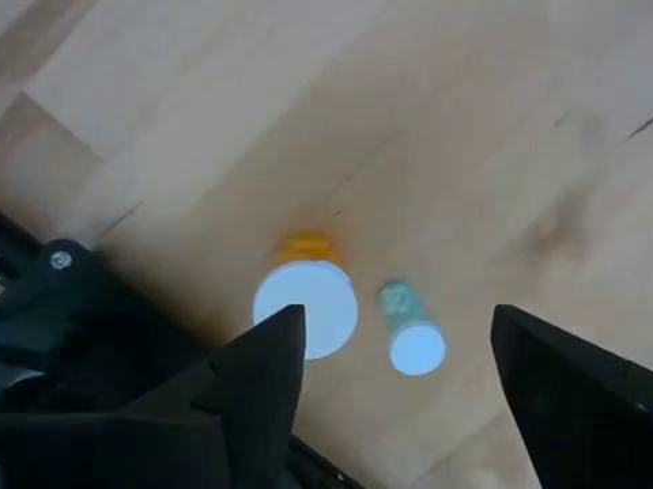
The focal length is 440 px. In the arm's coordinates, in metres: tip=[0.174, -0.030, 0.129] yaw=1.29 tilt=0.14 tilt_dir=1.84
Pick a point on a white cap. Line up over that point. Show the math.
White cap: pixel (309, 284)
Spot straight below the gripper: (344, 214)
Error right in the picture ≈ -0.021 m
Error up in the picture ≈ -0.018 m
Picture right, in the arm's axes = (cos(yaw), sin(yaw)) = (cos(1.29), sin(1.29)) = (0.277, 0.961)
Picture up, in the arm's axes = (-sin(yaw), cos(yaw)) = (-0.961, 0.277)
Move = error right * picture right + error up * picture up = -0.021 * (0.277, 0.961) + (-0.018) * (-0.961, 0.277) = (0.011, -0.025) m
Target = tip + move = (0.174, -0.030) + (0.011, -0.025) = (0.185, -0.055) m
Distance to move = sqrt(0.011^2 + (-0.025)^2) = 0.027 m
Lined up before moving (within 0.02 m)? 0.027 >= 0.02, so no
